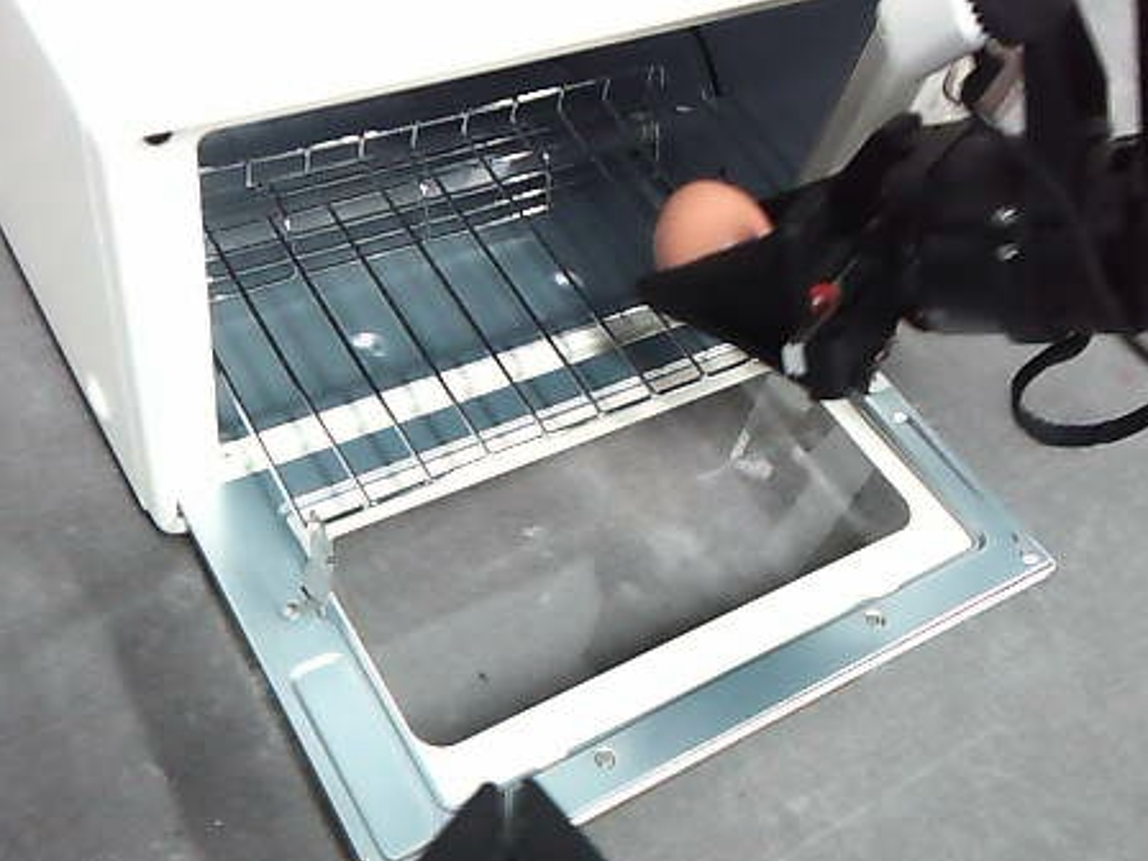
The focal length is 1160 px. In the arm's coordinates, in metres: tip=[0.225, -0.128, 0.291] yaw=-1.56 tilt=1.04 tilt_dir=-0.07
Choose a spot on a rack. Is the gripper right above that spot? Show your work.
Rack: at (421, 285)
Spot straight below the gripper: below the image
Offset right in the image ~ -0.011 m
Offset up in the image ~ 0.357 m
Image right, in the arm's axes = (cos(yaw), sin(yaw)) = (cos(-1.56), sin(-1.56)) = (0.011, -1.000)
Image up, in the arm's axes = (-sin(yaw), cos(yaw)) = (1.000, 0.011)
Move = offset right * image right + offset up * image up = -0.011 * (0.011, -1.000) + 0.357 * (1.000, 0.011) = (0.357, 0.015) m
New position = tip + move = (0.225, -0.128) + (0.357, 0.015) = (0.582, -0.113) m
Length of the move = sqrt(0.357**2 + 0.015**2) = 0.357 m
Lined up (within 0.02 m)? 0.357 >= 0.02, so no
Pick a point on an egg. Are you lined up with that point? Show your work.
Egg: at (711, 216)
Spot straight below the gripper: below the image
Offset right in the image ~ 0.094 m
Offset up in the image ~ 0.312 m
Image right, in the arm's axes = (cos(yaw), sin(yaw)) = (cos(-1.56), sin(-1.56)) = (0.011, -1.000)
Image up, in the arm's axes = (-sin(yaw), cos(yaw)) = (1.000, 0.011)
Move = offset right * image right + offset up * image up = 0.094 * (0.011, -1.000) + 0.312 * (1.000, 0.011) = (0.313, -0.091) m
New position = tip + move = (0.225, -0.128) + (0.313, -0.091) = (0.538, -0.219) m
Length of the move = sqrt(0.313**2 + (-0.091)**2) = 0.326 m
Lined up (within 0.02 m)? 0.326 >= 0.02, so no
